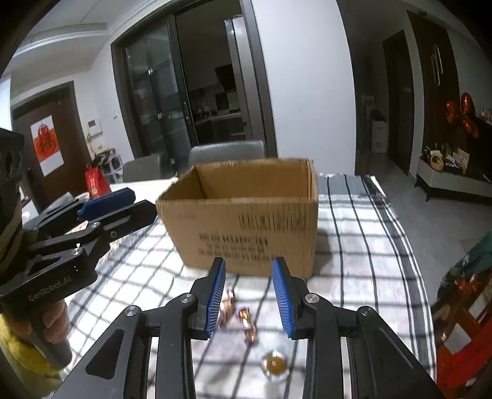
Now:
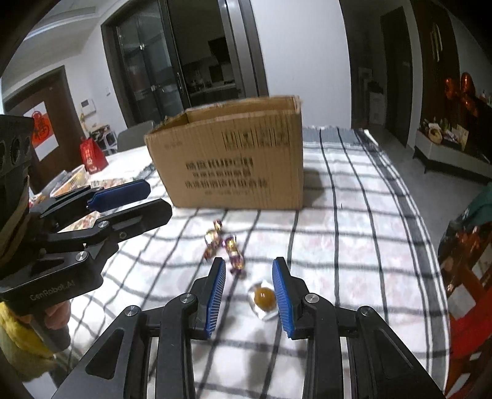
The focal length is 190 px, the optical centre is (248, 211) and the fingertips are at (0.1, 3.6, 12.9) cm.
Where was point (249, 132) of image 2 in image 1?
[266, 217]
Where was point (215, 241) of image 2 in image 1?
[229, 310]
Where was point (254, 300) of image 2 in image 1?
[266, 367]
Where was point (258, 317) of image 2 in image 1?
[270, 380]
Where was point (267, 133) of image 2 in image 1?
[285, 219]
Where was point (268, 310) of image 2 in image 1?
[279, 374]
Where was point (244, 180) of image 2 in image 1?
[257, 255]
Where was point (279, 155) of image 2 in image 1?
[294, 238]
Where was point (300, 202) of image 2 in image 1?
[309, 272]
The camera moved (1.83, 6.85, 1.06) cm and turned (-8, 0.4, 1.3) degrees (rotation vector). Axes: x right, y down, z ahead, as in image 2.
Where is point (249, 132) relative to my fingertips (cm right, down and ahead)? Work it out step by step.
Same point in image 1: (266, 217)
Lens distortion: too large to triangulate
Depth ≈ 21.0 cm
Right of the camera ≈ 0.1 cm
Down from the camera ≈ -9.3 cm
From the fingertips = (right, down, depth) - fingertips = (0.1, -9.3, 21.0) - (0.1, 3.6, 12.9) = (0.0, -12.9, 8.1) cm
Is that point where the fingertips would close? no
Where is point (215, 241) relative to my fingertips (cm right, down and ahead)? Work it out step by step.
Same point in image 1: (229, 310)
Lens distortion: too large to triangulate
Depth ≈ 25.8 cm
Right of the camera ≈ -4.6 cm
Down from the camera ≈ 4.2 cm
From the fingertips = (right, down, depth) - fingertips = (-4.6, 4.2, 25.8) - (0.1, 3.6, 12.9) = (-4.7, 0.6, 12.9) cm
Is that point where the fingertips would close? no
